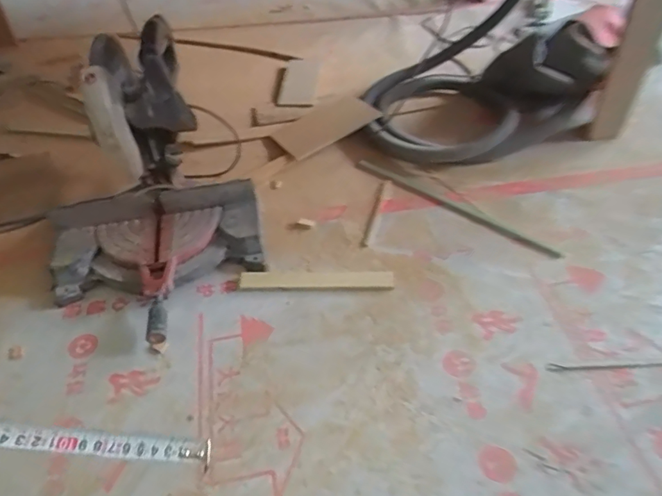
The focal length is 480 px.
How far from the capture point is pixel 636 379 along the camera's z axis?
83.8 centimetres

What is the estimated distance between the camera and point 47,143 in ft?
4.39

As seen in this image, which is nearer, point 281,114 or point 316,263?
point 316,263

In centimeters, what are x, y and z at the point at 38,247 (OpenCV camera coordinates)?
(-66.6, -0.1, 108.9)

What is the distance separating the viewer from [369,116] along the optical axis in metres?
1.31

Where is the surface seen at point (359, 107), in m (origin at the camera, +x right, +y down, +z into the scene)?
(0.079, -0.390, 1.326)

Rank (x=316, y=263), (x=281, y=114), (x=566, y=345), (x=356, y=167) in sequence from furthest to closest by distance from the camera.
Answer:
1. (x=281, y=114)
2. (x=356, y=167)
3. (x=316, y=263)
4. (x=566, y=345)

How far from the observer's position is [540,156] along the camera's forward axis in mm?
1286

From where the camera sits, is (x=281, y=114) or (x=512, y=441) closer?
(x=512, y=441)

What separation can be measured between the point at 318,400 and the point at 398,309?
9.71 inches

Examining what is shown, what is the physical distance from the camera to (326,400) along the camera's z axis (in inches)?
32.46

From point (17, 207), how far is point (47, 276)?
24.9cm

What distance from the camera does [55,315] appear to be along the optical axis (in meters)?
0.96

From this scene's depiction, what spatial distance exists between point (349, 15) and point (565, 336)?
1.53 m

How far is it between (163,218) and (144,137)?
0.18m

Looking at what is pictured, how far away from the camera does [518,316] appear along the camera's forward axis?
934 millimetres

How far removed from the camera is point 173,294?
3.218 feet

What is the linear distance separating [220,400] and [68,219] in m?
0.55

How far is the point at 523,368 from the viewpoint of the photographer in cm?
85.9

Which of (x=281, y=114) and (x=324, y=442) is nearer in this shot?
(x=324, y=442)

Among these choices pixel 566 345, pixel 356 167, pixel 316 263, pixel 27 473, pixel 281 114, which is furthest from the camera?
pixel 281 114

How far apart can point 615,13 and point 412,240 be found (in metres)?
1.06

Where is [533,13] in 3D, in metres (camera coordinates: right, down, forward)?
(0.843, -0.980, 1.995)
